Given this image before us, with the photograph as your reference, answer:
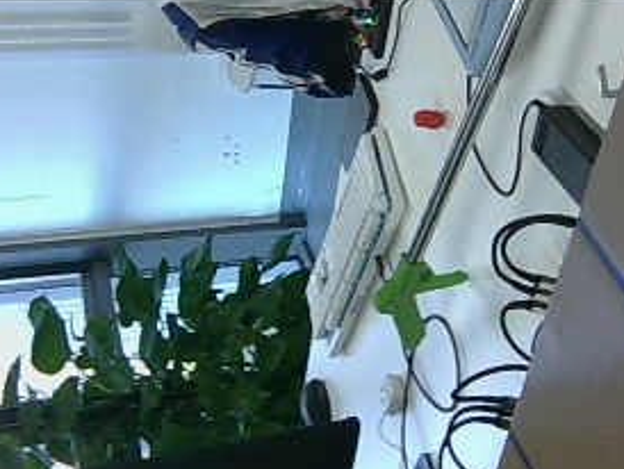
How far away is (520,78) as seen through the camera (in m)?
1.01

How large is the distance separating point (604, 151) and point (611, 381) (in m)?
0.17

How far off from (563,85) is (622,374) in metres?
0.30

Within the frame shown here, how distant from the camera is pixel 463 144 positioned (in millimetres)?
989

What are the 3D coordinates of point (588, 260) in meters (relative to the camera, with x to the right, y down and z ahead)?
(0.205, 0.019, 0.781)

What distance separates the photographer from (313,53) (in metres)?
1.81

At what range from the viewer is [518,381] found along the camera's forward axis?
100.4 centimetres

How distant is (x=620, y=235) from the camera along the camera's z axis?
2.415 ft

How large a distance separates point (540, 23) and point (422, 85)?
0.966ft

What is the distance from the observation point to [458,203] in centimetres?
118.7

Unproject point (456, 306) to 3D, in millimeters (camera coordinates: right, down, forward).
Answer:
(165, 81, 1212)

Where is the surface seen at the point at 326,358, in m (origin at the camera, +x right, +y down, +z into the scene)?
(0.025, 0.202, 1.755)

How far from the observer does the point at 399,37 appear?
1.30 m

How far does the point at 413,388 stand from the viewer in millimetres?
1375

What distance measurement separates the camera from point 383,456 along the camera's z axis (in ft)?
4.95
